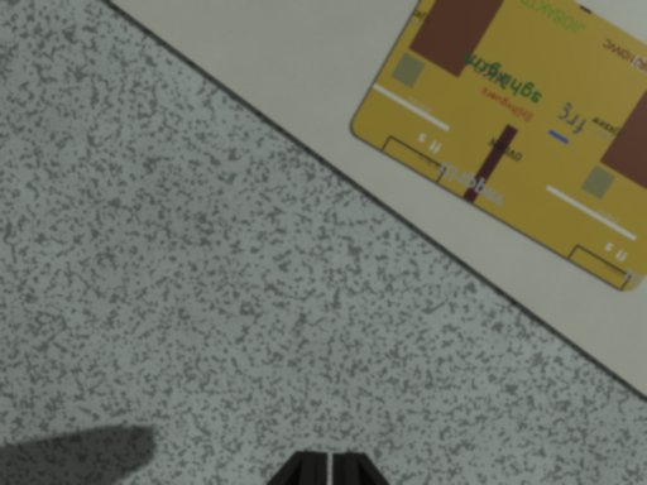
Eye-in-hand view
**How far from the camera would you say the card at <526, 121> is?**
14.9cm

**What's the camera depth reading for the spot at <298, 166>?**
15.6cm

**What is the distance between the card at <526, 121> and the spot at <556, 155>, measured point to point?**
1.2cm

